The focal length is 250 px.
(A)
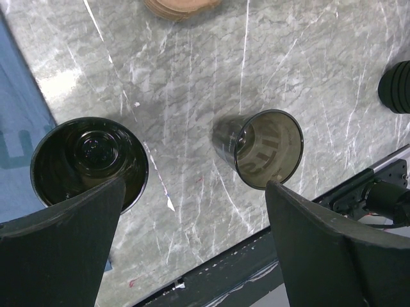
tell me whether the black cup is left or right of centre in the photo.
left
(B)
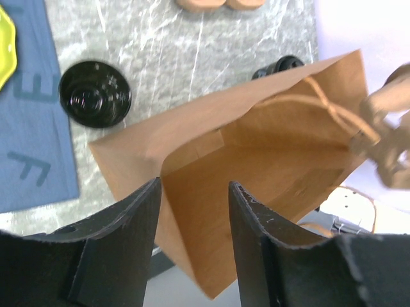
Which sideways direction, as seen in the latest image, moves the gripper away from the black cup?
right
